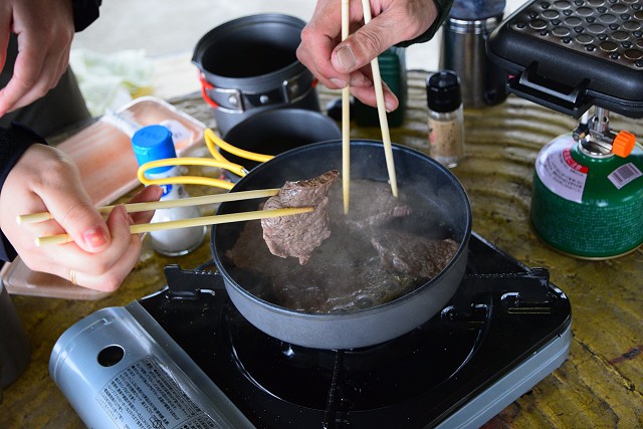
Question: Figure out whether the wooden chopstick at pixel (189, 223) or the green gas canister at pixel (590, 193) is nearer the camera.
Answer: The wooden chopstick

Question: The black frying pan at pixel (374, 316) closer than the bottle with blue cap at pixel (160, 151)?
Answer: Yes

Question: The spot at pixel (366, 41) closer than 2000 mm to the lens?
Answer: Yes

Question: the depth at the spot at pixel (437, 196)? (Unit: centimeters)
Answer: 81.6 cm

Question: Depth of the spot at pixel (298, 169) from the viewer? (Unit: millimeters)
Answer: 845 mm

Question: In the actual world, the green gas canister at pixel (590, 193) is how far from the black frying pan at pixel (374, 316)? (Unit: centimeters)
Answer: 23.9 cm

